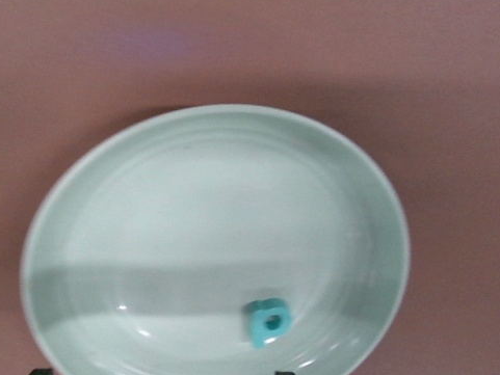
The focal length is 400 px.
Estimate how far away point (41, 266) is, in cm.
20.1
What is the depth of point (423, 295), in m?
0.249
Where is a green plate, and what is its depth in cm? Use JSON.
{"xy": [119, 209], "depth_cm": 20.5}
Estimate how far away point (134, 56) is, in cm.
17.8
